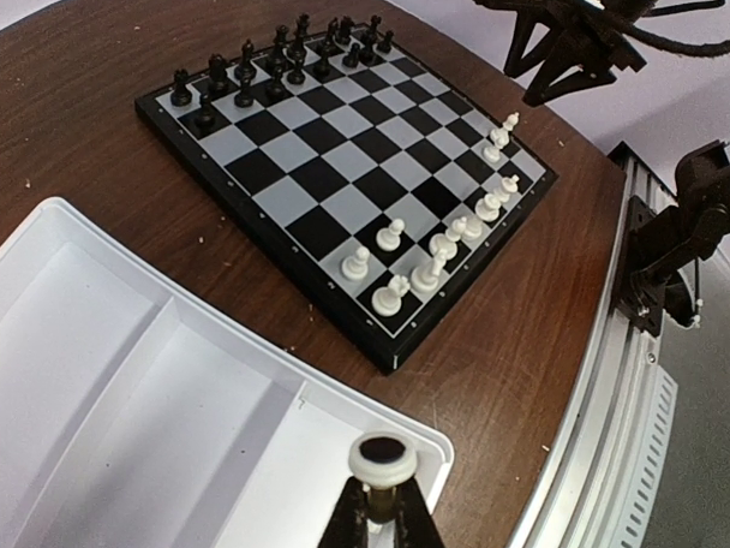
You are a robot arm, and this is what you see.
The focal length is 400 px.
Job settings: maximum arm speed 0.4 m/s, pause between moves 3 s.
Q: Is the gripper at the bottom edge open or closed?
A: Closed around a small white object.
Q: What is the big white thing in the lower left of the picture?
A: It is a white plastic tray divided into compartments.
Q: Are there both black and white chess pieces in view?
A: Yes, both colours.
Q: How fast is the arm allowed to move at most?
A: The arm may move at up to 0.4 m/s.
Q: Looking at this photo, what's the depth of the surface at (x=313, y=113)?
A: 0.307 m
